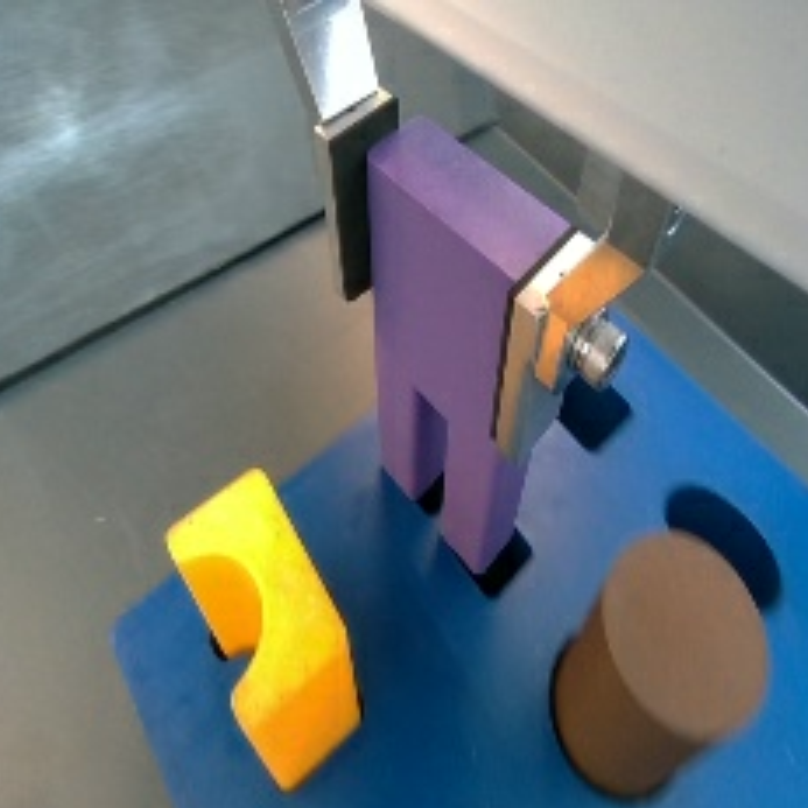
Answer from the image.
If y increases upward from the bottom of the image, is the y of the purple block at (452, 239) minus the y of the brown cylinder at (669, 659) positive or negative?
positive
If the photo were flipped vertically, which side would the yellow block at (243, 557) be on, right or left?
left
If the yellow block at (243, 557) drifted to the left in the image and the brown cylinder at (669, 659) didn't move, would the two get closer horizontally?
no
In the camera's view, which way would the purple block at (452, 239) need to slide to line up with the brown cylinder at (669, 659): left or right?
right
